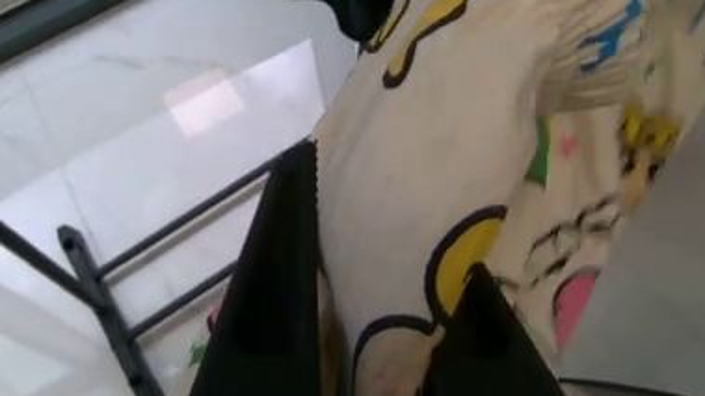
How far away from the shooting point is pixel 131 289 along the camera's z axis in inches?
43.70

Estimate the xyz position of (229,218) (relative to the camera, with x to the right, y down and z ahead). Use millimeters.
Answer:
(-242, 40, 1169)

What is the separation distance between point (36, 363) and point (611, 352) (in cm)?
100.4

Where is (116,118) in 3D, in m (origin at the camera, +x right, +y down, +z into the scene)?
(-0.520, -0.175, 1.285)

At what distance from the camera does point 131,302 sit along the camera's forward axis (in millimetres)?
1099

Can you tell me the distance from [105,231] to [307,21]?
2.111ft

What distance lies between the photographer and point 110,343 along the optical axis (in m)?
1.018

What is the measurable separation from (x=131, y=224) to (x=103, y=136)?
229mm

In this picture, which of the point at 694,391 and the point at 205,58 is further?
the point at 205,58

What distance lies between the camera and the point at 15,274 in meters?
1.130

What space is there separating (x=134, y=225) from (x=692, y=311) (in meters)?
1.021

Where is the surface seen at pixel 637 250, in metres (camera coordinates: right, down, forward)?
(0.508, 0.094, 1.157)

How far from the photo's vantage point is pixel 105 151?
4.092 feet

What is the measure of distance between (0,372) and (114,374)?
0.216 meters

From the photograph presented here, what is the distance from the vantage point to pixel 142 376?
100.4 centimetres

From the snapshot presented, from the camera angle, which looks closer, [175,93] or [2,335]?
[2,335]

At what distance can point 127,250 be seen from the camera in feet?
3.734

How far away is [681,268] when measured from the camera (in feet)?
3.738

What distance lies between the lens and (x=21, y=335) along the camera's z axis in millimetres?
1073

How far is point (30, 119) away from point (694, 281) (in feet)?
4.471

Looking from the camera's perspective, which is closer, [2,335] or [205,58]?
[2,335]
